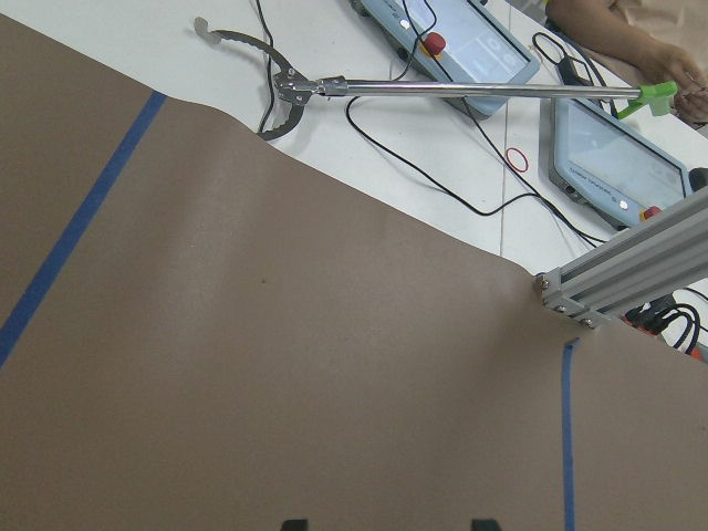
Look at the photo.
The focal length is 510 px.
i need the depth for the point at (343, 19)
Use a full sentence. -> The point at (343, 19) is at a depth of 0.709m.
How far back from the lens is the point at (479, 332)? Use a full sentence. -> The point at (479, 332) appears at a camera distance of 0.428m.
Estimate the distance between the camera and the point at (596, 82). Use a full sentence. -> The point at (596, 82) lies at roughly 0.968m from the camera.
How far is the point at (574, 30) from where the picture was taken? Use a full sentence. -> The z-distance from the camera to the point at (574, 30) is 1.167m.
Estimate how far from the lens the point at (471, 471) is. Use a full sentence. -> From the look of it, the point at (471, 471) is 0.363m from the camera.
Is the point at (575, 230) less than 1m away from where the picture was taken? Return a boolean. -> True
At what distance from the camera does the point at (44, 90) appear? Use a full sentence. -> From the viewpoint of this photo, the point at (44, 90) is 0.344m away.
